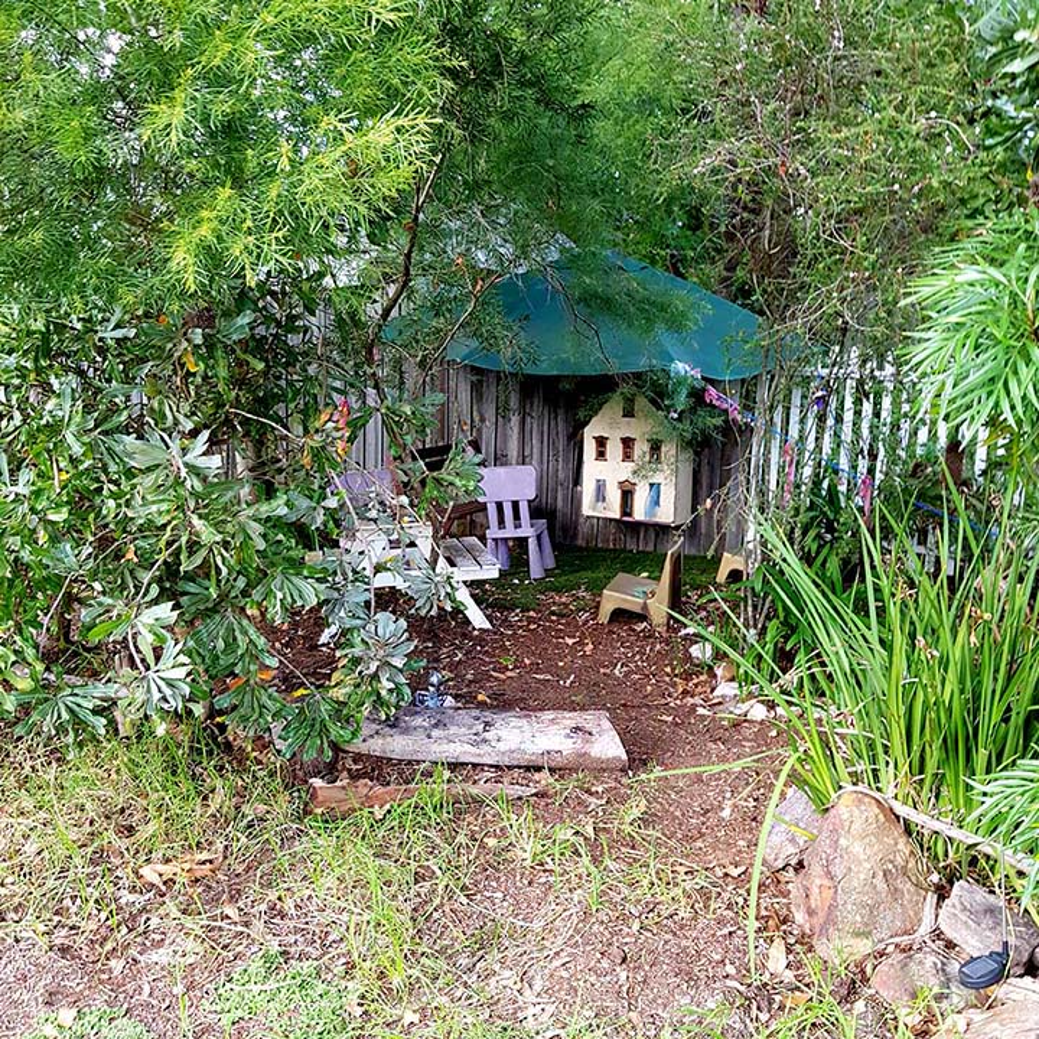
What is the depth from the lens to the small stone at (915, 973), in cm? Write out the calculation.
Edge pixels: (875, 992), (971, 992)
Actual span parallel to the image plane ~ 18.9 cm
Span in the image = 971 - 875 = 96 px
Focal length ~ 970 px
Depth = focal length * actual span / span in the image = 970 * 18.9 / 96 = 191.0 cm
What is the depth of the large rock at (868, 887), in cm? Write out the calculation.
Edge pixels: (855, 790), (855, 960)
Actual span parallel to the image plane ~ 35.8 cm
Span in the image = 960 - 790 = 170 px
Depth = focal length * actual span / span in the image = 970 * 35.8 / 170 = 204.3 cm
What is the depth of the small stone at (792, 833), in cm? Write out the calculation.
Edge pixels: (798, 789), (771, 871)
Actual span parallel to the image plane ~ 21.3 cm
Span in the image = sqrt((798 - 771)**2 + (871 - 789)**2) = 86 px
Depth = focal length * actual span / span in the image = 970 * 21.3 / 86 = 240.2 cm
